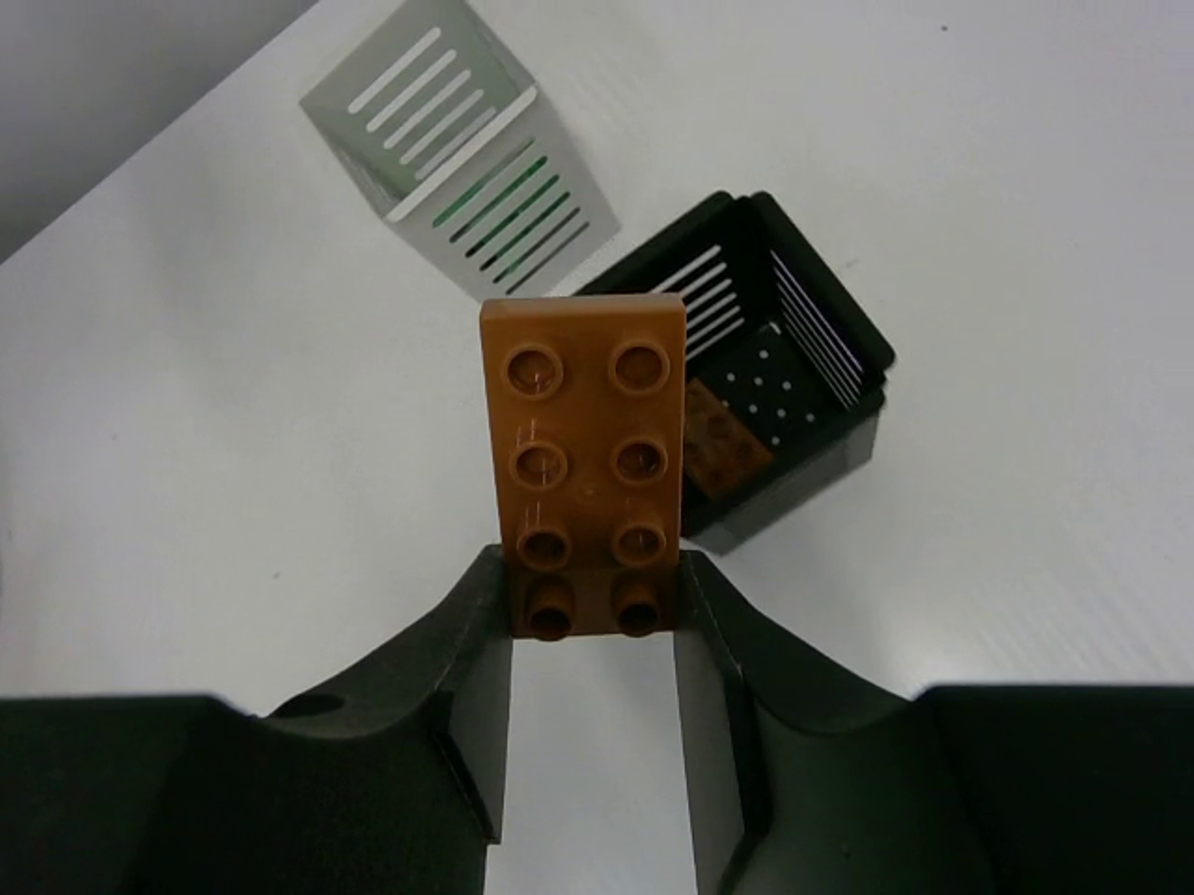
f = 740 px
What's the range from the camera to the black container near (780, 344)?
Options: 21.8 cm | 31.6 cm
31.6 cm
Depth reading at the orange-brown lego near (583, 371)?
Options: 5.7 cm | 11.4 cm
11.4 cm
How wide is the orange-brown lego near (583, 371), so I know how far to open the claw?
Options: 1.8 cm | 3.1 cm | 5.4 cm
3.1 cm
